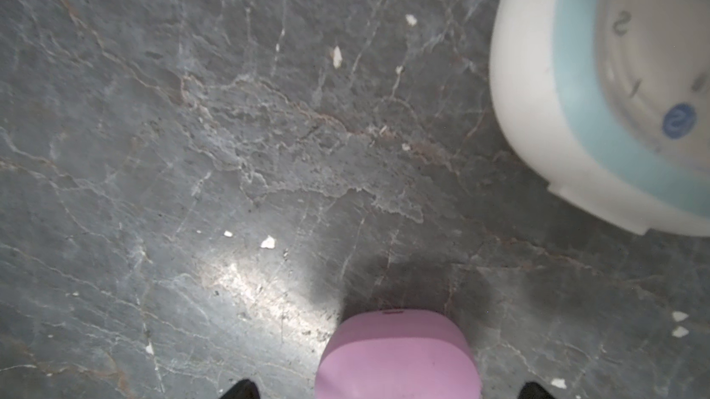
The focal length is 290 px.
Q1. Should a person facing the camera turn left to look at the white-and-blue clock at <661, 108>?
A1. yes

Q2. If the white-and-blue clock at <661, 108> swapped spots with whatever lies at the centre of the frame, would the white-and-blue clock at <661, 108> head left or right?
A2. left

